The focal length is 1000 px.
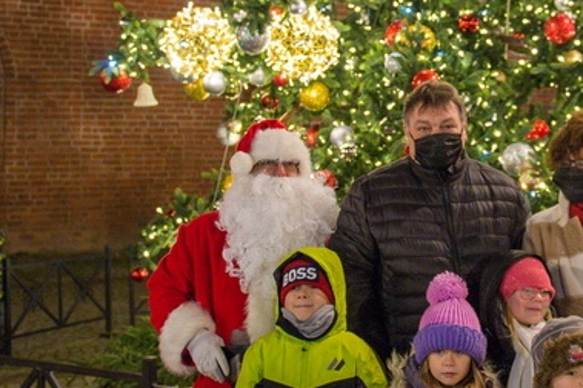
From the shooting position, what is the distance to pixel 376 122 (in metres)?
6.28

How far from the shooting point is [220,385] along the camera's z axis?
3807 mm

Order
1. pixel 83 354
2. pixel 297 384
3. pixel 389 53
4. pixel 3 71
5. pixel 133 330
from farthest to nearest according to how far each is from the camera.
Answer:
pixel 3 71
pixel 83 354
pixel 133 330
pixel 389 53
pixel 297 384

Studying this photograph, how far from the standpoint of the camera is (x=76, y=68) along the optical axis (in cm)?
1376

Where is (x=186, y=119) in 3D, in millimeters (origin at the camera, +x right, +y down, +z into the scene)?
(-1446, -1052, 14290)

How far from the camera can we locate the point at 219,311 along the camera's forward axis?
3.81m

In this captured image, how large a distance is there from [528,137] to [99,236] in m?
8.79

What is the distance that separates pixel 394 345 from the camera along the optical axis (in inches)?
146

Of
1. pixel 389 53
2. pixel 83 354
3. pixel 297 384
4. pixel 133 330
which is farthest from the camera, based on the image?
pixel 83 354

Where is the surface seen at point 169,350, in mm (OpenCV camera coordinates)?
(-434, 566, 3720)

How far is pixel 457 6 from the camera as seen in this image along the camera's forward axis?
20.8ft

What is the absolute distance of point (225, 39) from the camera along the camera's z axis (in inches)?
263

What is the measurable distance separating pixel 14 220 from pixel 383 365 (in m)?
10.5

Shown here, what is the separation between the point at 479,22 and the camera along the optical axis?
6.32 m

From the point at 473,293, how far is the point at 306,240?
2.12ft

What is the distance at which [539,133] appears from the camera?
20.4 ft

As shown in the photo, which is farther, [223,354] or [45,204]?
[45,204]

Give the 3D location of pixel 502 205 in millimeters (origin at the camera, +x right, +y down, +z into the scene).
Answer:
(791, 44, 3687)

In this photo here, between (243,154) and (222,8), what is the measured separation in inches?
121

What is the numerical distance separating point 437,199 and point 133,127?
10.7 metres

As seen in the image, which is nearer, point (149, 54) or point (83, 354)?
point (149, 54)

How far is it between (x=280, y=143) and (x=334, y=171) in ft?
9.05

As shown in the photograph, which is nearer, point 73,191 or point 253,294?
point 253,294
